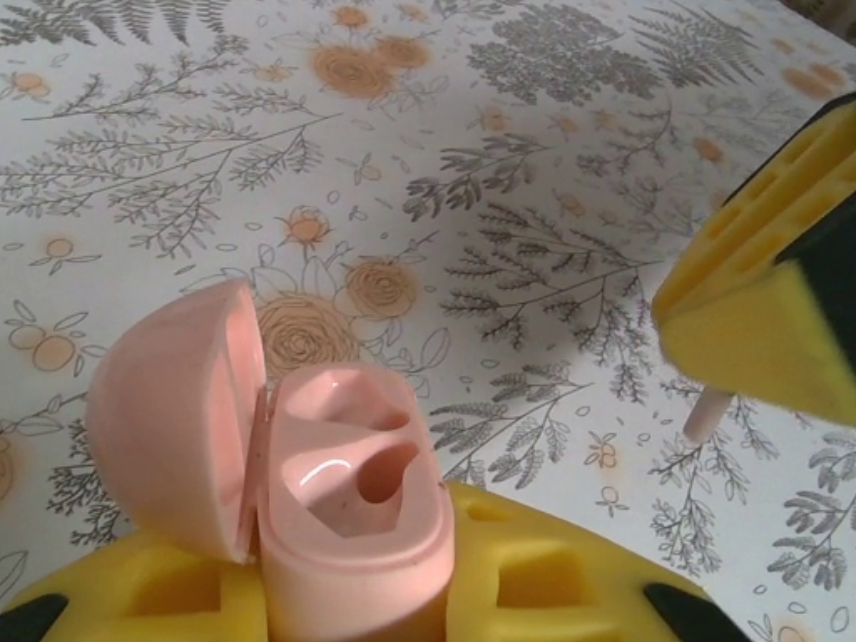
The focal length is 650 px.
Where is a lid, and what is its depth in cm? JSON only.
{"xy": [178, 390], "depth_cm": 6.4}
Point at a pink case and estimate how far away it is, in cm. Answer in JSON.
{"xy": [323, 462], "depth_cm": 7.4}
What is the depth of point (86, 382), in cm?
19.4
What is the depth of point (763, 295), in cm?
11.7
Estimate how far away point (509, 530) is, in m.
0.072
